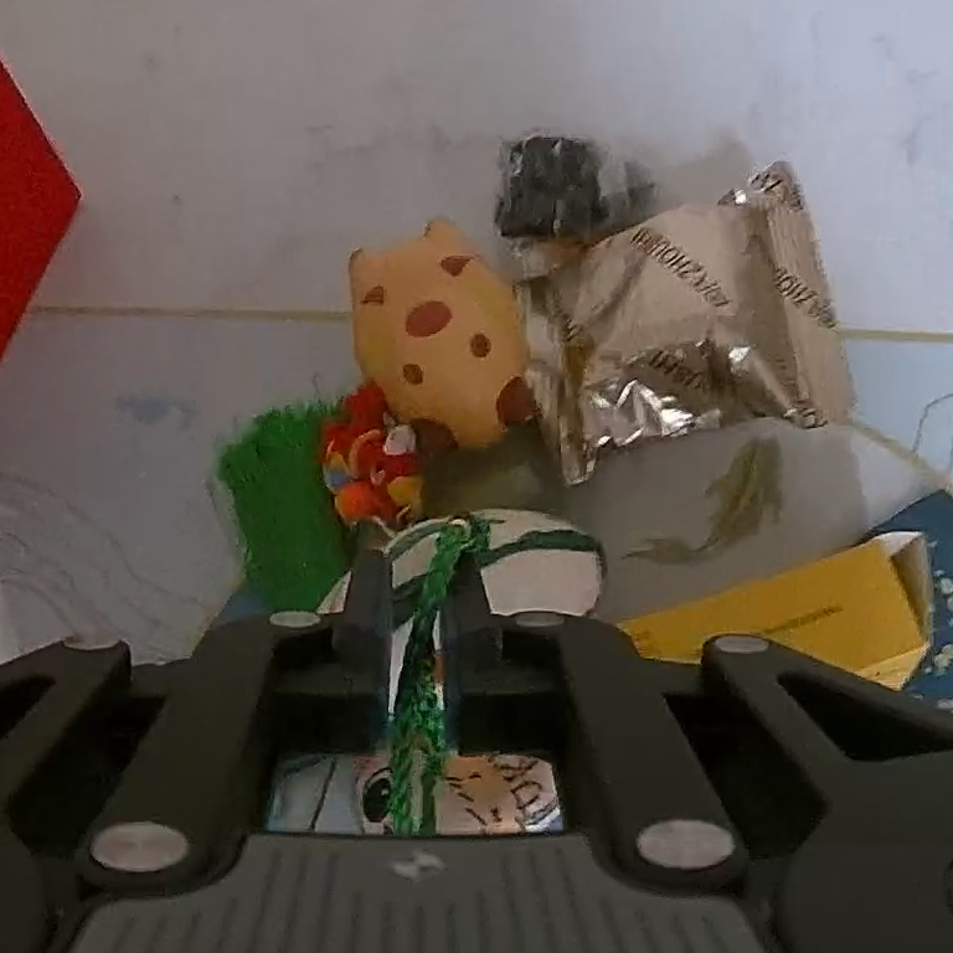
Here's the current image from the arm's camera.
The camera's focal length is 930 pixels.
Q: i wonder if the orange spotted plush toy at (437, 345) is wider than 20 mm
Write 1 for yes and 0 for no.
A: 1
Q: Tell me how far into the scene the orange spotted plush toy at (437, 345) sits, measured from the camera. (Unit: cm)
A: 23.2 cm
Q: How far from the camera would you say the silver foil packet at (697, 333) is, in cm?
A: 22.8 cm
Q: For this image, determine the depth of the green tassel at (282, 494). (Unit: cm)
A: 27.5 cm
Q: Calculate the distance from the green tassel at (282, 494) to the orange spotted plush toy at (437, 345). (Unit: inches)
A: 3.0 in
